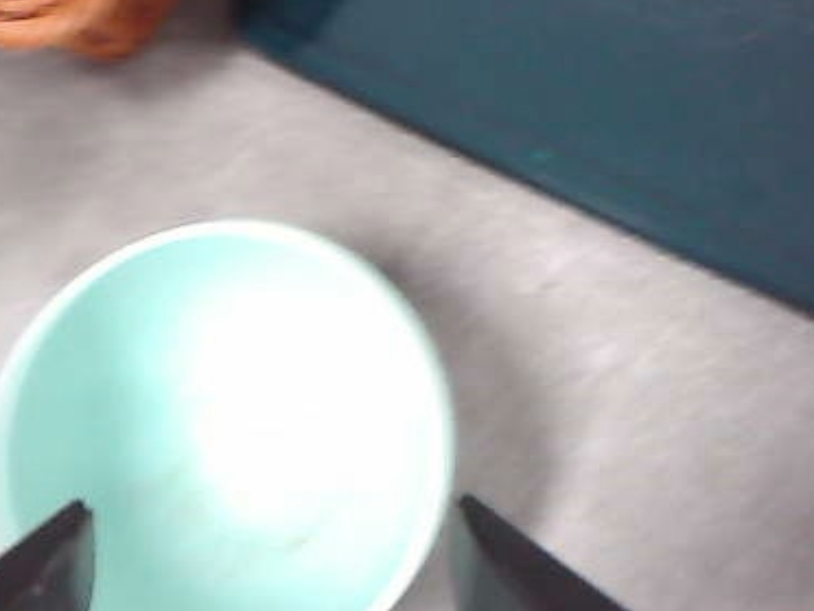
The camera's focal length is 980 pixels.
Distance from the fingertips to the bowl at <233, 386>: 18.6cm.
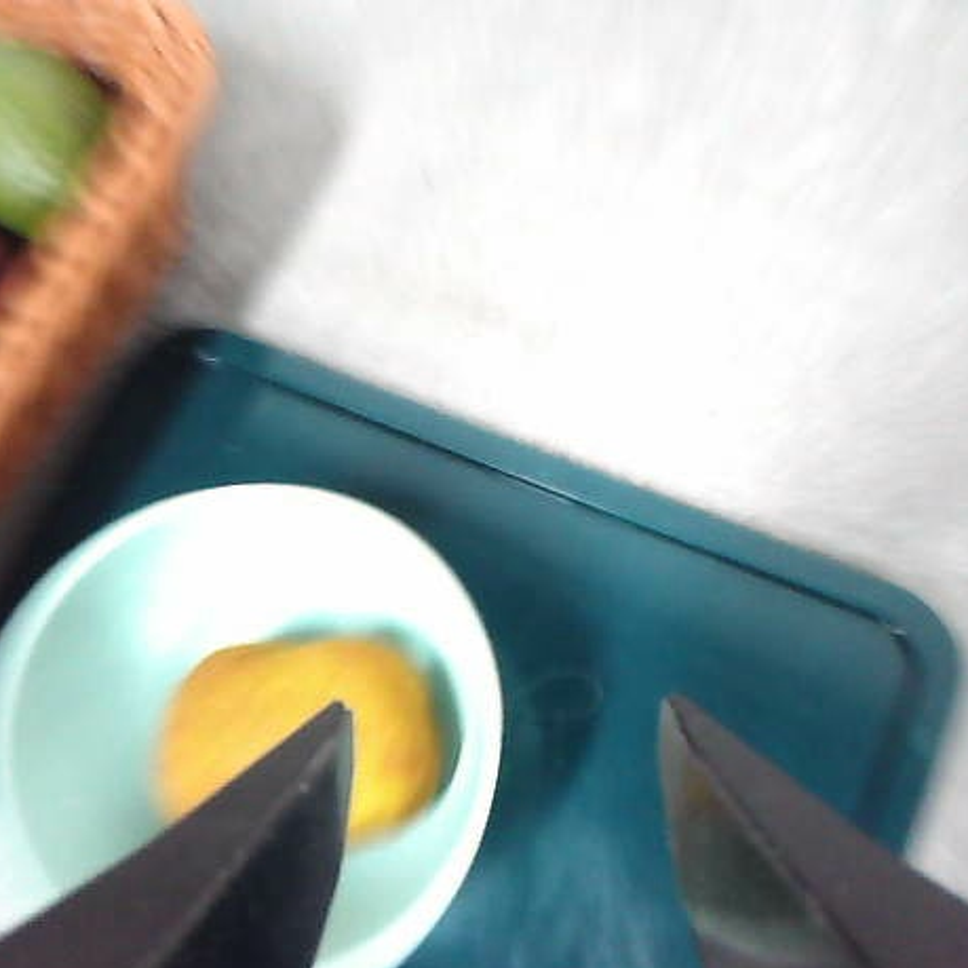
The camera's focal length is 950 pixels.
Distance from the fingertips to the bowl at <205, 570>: 15.1cm.
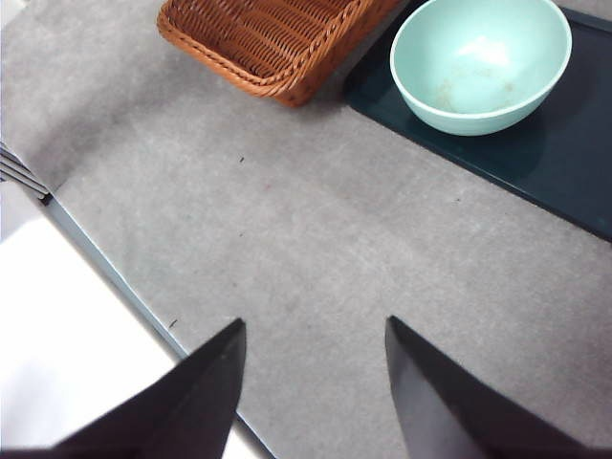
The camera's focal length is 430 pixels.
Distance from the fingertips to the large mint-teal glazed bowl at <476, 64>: 31.9cm.
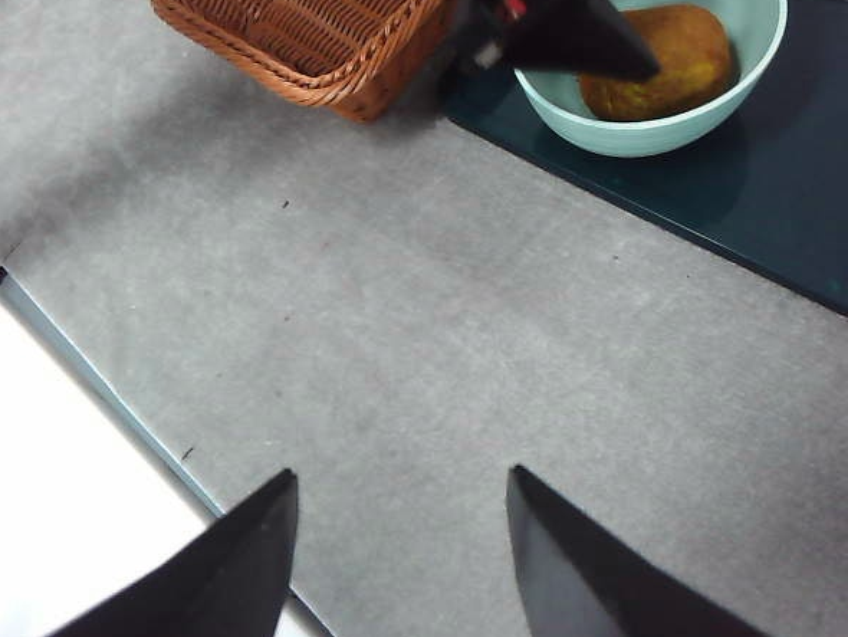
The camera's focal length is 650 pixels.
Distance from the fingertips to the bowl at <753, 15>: 29.4cm.
